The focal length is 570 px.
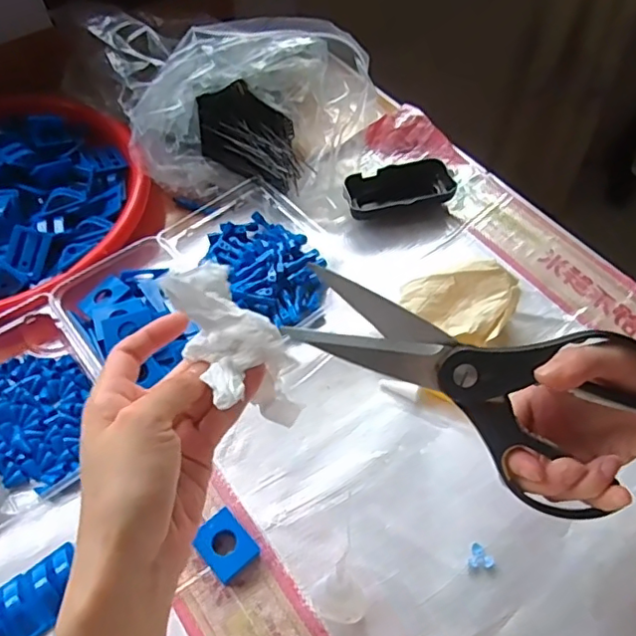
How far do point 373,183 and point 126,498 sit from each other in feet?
1.441

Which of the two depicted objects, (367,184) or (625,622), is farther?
(367,184)

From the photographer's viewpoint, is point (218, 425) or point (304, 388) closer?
point (218, 425)

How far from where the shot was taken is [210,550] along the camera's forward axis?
0.395 metres

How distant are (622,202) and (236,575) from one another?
1.835 meters

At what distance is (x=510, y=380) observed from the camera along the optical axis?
320mm

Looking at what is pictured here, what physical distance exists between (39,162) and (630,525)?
61.7 cm

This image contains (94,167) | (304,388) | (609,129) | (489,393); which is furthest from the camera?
(609,129)

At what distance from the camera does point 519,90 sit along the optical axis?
1.374 meters

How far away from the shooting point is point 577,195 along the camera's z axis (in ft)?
6.078

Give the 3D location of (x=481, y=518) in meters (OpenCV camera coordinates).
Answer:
(0.118, 0.145, 0.403)

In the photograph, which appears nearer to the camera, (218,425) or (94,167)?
(218,425)

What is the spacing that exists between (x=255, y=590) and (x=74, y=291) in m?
0.294

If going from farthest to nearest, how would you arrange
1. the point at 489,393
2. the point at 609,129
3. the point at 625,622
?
the point at 609,129 > the point at 625,622 > the point at 489,393

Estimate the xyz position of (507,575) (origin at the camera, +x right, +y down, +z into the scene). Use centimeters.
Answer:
(13.0, 17.7, 38.0)

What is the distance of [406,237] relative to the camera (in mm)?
572

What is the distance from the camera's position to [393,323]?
12.88 inches

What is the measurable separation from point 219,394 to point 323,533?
16.5 cm

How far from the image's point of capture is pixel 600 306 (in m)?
0.508

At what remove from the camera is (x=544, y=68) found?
132.4cm

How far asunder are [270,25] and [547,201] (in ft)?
3.844

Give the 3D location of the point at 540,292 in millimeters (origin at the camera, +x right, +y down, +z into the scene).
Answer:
(207, -24, 522)

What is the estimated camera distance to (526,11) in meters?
1.245
